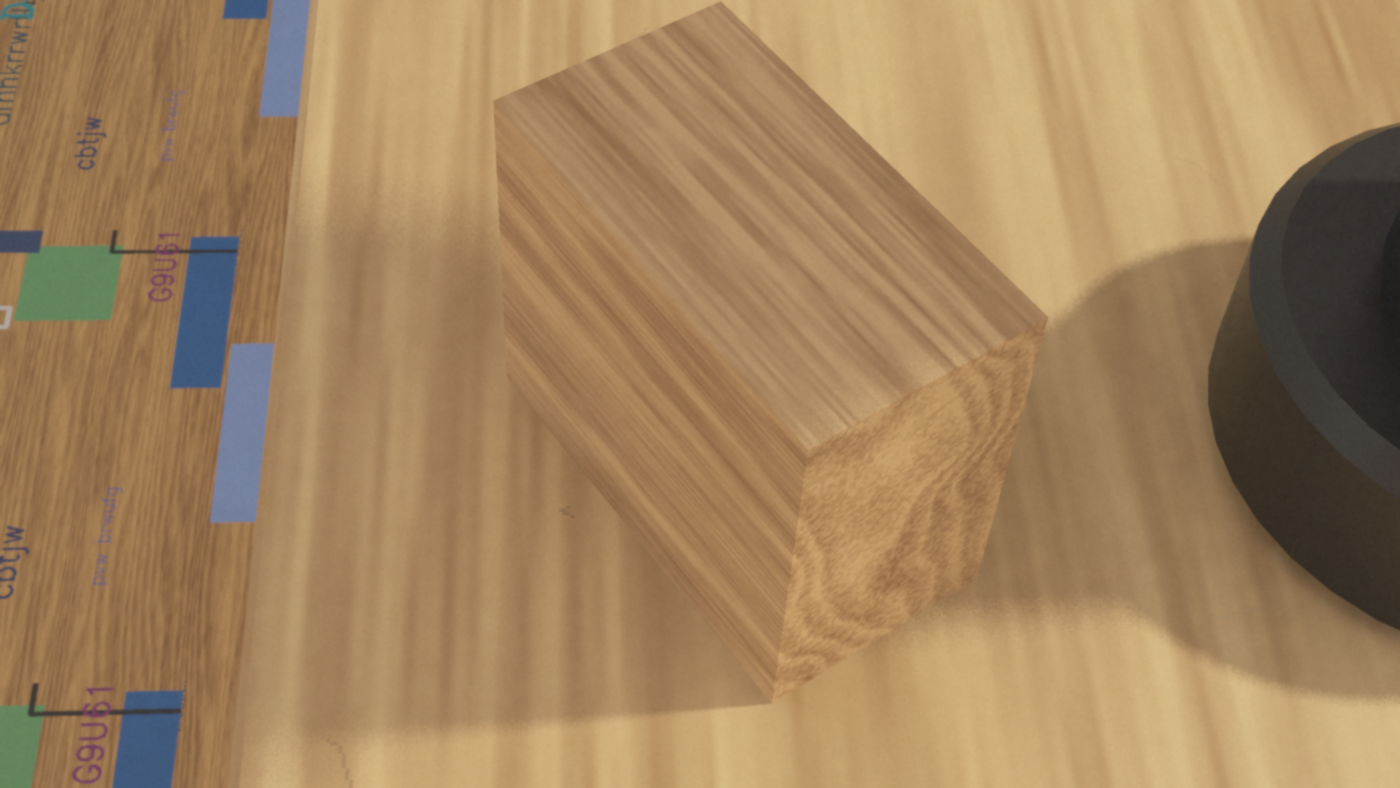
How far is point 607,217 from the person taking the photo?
27.5 centimetres

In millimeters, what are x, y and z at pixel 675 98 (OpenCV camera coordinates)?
(-4, -42, 290)

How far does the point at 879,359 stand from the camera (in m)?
0.262

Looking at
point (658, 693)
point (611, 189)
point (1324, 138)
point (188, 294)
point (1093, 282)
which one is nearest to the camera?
point (611, 189)

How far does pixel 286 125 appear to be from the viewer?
1231 millimetres

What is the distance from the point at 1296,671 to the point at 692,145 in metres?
0.122

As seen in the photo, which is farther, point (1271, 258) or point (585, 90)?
point (1271, 258)

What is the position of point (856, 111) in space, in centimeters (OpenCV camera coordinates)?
(2.9, -5.3, 38.1)

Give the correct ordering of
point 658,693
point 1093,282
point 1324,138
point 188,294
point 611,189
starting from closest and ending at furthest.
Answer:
1. point 611,189
2. point 658,693
3. point 1093,282
4. point 1324,138
5. point 188,294

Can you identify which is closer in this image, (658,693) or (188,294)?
(658,693)

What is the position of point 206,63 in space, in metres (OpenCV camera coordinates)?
(-0.307, -0.206, 1.262)

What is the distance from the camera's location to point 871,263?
0.892 feet

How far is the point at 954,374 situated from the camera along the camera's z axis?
26.2cm

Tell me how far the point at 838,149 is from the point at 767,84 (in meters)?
0.016

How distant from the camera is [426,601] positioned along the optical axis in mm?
310

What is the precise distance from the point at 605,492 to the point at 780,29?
117 millimetres

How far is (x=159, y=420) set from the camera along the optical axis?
1.088m

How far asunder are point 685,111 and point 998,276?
52 mm

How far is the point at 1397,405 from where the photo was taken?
0.974 ft

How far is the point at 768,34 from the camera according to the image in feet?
1.290

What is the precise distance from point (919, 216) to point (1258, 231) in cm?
7.4

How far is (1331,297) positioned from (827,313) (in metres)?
0.091
